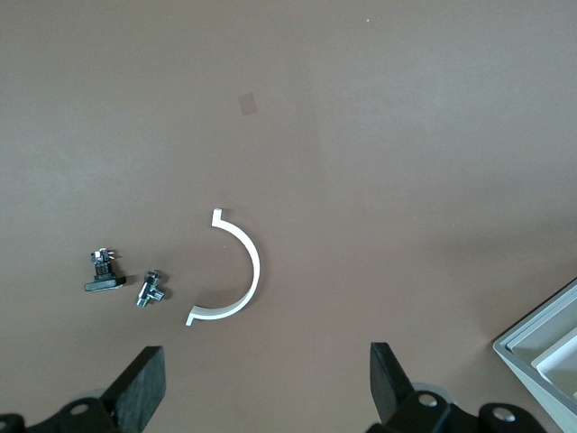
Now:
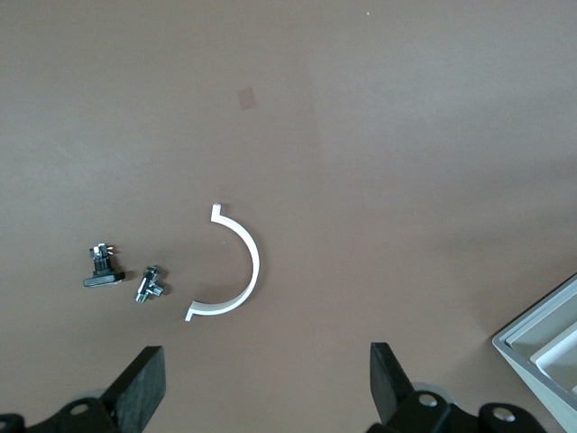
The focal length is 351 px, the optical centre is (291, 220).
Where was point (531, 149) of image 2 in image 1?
[531, 154]
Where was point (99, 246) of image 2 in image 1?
[100, 251]
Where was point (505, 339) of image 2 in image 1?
[506, 344]
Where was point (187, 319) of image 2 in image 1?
[187, 324]
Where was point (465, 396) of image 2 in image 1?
[466, 398]
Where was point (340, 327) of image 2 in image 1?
[340, 332]
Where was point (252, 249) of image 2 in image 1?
[253, 254]
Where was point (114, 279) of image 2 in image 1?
[116, 283]
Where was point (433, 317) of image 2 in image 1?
[433, 322]
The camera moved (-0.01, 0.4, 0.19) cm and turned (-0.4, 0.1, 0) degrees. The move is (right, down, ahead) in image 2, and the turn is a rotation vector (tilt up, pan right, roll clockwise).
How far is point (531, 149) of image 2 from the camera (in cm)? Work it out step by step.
Same point in image 1: (531, 154)
Lens distortion: small
With the camera's turn undone = (531, 154) rotated by (0.4, -0.1, 0) degrees = (530, 152)
Disparity in y = 152 - 149 = 3 px, too small to triangulate
Estimated depth ~ 54.0 cm
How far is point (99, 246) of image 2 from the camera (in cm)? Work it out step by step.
Same point in image 1: (100, 251)
Lens distortion: small
With the camera's turn undone = (100, 251) rotated by (0.4, -0.1, 0) degrees = (99, 249)
Disparity in y = 249 - 246 = 3 px, too small to triangulate
Estimated depth ~ 54.8 cm
